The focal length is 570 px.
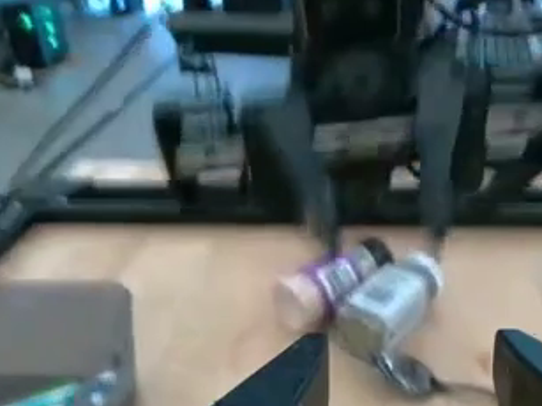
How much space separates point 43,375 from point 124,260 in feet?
0.556

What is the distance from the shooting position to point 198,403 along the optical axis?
0.416 m

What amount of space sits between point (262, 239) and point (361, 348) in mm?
214

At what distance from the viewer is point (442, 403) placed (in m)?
0.392

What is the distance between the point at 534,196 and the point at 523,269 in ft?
0.441

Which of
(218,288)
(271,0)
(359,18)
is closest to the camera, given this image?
(359,18)

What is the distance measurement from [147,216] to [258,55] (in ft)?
1.443

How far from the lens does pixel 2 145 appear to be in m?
3.323

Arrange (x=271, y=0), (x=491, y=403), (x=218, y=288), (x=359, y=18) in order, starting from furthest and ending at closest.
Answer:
1. (x=271, y=0)
2. (x=218, y=288)
3. (x=491, y=403)
4. (x=359, y=18)

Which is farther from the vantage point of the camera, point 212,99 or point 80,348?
point 80,348

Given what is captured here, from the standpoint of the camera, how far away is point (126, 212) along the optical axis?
667mm

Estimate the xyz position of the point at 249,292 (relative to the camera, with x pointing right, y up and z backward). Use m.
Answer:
(-0.019, -0.083, -0.537)

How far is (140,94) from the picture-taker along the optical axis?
397.5cm

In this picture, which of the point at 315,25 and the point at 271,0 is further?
the point at 271,0

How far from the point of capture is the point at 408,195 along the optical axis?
0.651 metres

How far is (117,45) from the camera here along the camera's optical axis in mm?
5349

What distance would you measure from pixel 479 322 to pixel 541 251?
0.477 feet

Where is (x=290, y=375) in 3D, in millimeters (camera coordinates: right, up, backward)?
(3, -25, -83)

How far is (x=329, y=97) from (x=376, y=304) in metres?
0.220

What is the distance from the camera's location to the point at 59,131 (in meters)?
3.447

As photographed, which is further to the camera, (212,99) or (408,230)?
(408,230)

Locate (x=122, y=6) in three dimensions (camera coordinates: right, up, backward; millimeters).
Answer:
(-1312, 1766, -5551)

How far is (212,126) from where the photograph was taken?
26.9 centimetres
